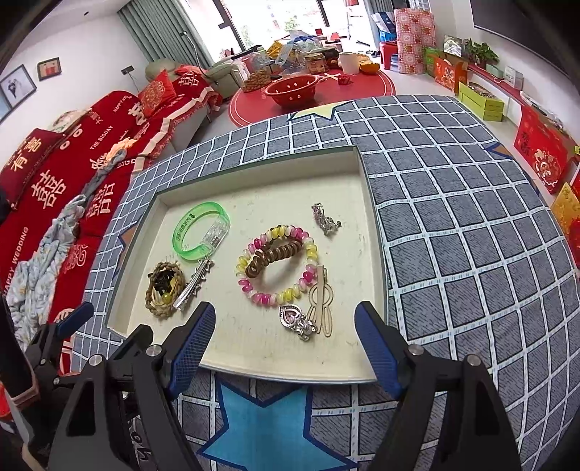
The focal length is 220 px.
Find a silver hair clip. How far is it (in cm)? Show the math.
Pixel: (325, 223)
Opposite edges: (315, 203), (334, 231)
Size in pixels = sqrt((334 - 315)^2 + (231 - 203)^2) = 34 px
Actual size: about 3.0 cm
Distance = focal length * actual size / size in pixels = 220 * 3.0 / 34 = 19.4 cm
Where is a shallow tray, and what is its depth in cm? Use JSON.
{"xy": [250, 342], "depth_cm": 16.9}
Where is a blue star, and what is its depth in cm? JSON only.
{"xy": [260, 435], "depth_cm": 12.7}
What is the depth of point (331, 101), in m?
0.574
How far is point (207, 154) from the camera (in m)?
0.372
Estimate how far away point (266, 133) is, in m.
0.336
